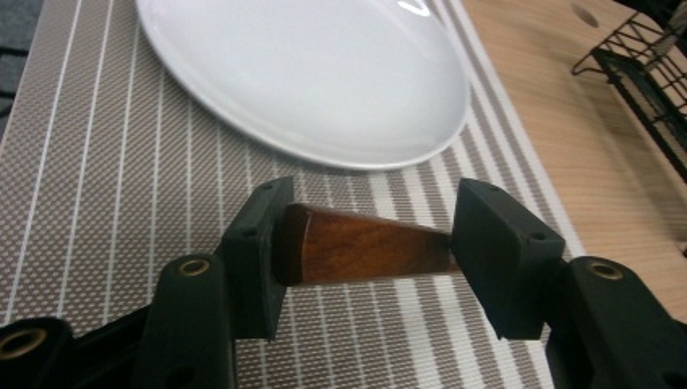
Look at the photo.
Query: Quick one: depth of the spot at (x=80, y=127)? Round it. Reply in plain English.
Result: From the viewpoint of this photo, the spot at (x=80, y=127) is 14 cm away.
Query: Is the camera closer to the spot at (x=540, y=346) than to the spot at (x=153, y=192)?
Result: No
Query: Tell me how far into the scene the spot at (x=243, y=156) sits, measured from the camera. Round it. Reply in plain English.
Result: The spot at (x=243, y=156) has a depth from the camera of 17 cm.
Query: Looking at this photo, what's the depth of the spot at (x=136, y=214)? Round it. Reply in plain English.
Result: In this image, the depth of the spot at (x=136, y=214) is roughly 13 cm.
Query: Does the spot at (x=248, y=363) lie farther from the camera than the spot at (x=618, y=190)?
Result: No
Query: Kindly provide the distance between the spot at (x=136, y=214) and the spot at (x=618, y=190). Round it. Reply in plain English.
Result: As the crow flies, the spot at (x=136, y=214) to the spot at (x=618, y=190) is 34 cm.
